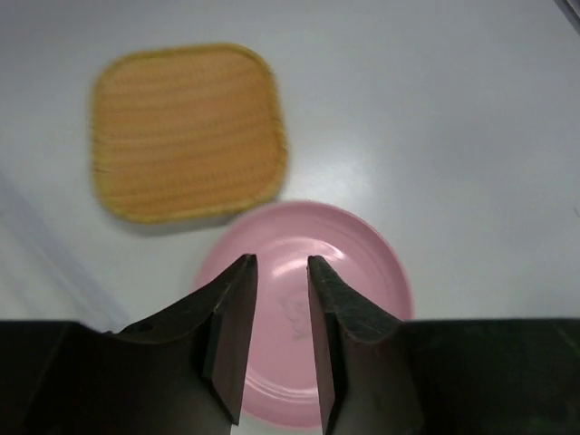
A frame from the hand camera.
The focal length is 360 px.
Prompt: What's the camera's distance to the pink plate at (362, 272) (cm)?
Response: That's 34.0 cm.

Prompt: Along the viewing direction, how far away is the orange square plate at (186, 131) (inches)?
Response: Around 14.6 in.

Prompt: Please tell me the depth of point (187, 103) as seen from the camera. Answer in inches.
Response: I'd say 14.9 in.

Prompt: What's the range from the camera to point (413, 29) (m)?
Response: It's 0.440 m away.

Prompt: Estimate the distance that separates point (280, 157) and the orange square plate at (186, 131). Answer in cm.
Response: Straight line: 10.4 cm.

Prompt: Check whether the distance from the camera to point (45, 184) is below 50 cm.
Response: yes

